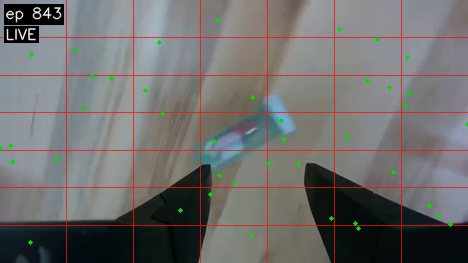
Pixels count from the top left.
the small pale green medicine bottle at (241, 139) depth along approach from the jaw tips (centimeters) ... 6.0
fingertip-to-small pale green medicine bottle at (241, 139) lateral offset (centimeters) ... 0.7 left
